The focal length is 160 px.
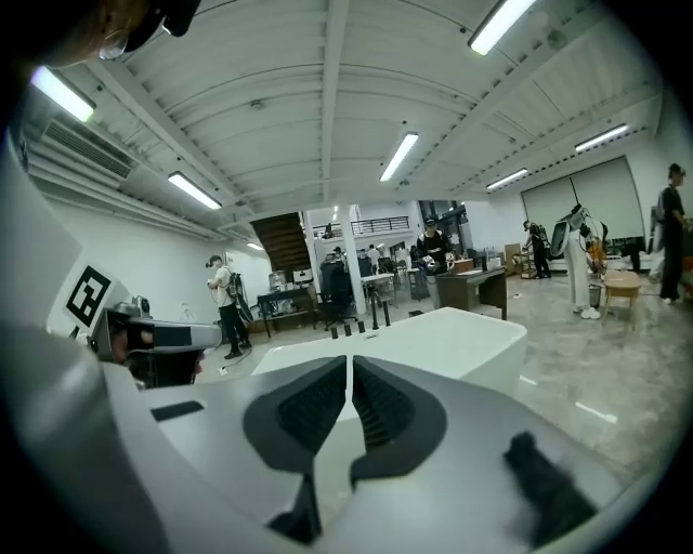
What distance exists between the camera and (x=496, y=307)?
1.90 metres

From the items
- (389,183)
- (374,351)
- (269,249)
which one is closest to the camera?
(374,351)

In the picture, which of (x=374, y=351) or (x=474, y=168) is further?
(x=474, y=168)

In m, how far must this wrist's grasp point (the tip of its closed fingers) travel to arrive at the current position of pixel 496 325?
1.19

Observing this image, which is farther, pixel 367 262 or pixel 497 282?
pixel 367 262

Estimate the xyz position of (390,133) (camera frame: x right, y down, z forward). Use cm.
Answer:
(60.7, -213.9, 195.9)

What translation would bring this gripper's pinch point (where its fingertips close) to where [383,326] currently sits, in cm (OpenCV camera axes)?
(27.2, 33.8, 112.5)

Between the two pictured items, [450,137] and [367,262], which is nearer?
[450,137]

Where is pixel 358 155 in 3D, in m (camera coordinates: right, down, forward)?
(0.157, -2.081, 2.440)

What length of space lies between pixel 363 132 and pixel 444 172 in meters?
2.41

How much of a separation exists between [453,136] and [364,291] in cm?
369.7

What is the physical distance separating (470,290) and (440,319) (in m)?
0.78

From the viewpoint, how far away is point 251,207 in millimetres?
3259

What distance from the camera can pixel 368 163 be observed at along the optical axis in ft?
9.04

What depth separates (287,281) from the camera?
15.858 feet

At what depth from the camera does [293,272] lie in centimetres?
454.7

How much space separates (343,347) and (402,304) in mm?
3133

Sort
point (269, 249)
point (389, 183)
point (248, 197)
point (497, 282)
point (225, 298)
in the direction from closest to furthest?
point (497, 282)
point (225, 298)
point (248, 197)
point (389, 183)
point (269, 249)

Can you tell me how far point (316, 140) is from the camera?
6.346ft

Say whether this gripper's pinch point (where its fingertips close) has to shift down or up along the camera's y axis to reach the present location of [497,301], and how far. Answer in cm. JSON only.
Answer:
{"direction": "down", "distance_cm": 29.1}

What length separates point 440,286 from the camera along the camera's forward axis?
1.96 m

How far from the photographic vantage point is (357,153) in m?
2.37

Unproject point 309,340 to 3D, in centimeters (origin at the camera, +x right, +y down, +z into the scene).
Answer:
(-71.4, 113.0, 272.5)

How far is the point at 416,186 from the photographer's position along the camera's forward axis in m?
3.85

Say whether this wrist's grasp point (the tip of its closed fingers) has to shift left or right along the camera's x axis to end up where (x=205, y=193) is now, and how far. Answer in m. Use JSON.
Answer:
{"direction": "left", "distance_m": 2.228}

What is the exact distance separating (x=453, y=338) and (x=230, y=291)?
3.09 metres

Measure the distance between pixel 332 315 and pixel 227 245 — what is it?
4.39m
